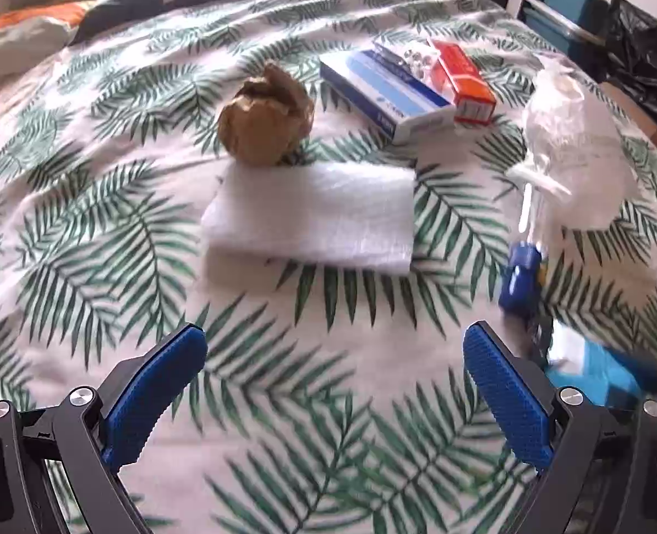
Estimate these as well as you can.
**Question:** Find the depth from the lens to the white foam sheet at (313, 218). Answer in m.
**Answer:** Approx. 0.199 m

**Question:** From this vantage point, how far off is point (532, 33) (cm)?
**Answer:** Approx. 48.5 cm

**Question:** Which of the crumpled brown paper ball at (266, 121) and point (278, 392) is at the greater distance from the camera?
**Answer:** The crumpled brown paper ball at (266, 121)

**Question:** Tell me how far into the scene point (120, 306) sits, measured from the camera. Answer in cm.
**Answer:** Approx. 18.1 cm

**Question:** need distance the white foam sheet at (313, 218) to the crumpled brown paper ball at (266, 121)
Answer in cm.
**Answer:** Approx. 7.0 cm

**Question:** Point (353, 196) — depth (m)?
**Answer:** Approx. 0.202 m

